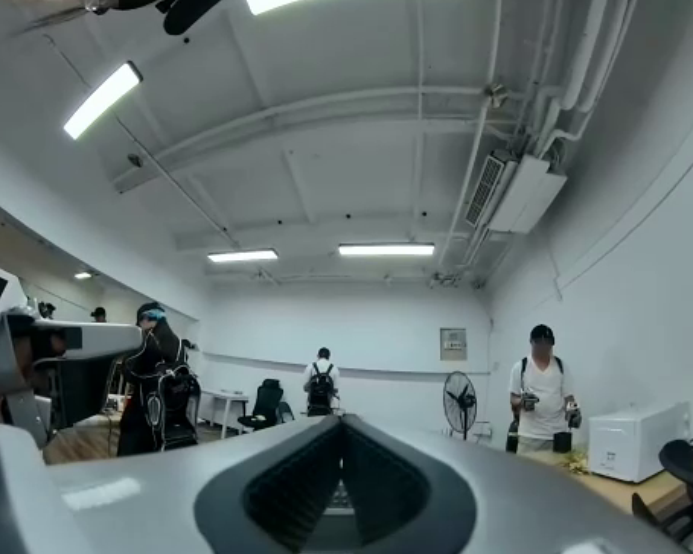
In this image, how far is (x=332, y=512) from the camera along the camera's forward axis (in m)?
0.436

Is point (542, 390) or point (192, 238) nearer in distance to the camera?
point (542, 390)

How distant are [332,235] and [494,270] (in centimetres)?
288.4

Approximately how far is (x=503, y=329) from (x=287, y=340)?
3874 millimetres

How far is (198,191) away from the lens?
294.1 centimetres

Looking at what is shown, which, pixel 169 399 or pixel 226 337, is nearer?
pixel 169 399

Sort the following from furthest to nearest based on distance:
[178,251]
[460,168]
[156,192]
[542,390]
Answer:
[178,251] > [156,192] > [460,168] > [542,390]

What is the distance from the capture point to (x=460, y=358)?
3.677m

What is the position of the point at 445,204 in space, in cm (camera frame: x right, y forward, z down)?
(135.4, 300.1, -101.0)

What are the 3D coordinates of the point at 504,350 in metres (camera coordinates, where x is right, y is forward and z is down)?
(2.543, 3.145, 1.126)

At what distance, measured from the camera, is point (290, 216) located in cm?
353.3

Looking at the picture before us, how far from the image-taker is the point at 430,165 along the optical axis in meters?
2.512

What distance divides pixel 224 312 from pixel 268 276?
1460mm

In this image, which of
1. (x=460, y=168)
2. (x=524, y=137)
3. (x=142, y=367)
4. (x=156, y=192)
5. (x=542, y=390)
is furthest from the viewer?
(x=156, y=192)

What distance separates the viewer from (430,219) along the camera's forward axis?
3.332 metres

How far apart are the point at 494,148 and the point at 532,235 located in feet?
4.178

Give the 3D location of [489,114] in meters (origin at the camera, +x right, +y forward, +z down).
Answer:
(1.331, 1.755, -1.545)

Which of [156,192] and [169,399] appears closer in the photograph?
[169,399]

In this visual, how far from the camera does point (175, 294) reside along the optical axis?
3.947m

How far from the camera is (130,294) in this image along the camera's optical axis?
3.350 m

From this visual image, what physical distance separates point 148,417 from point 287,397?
3378mm

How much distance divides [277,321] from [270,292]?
0.679 meters

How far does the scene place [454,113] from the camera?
190.6cm
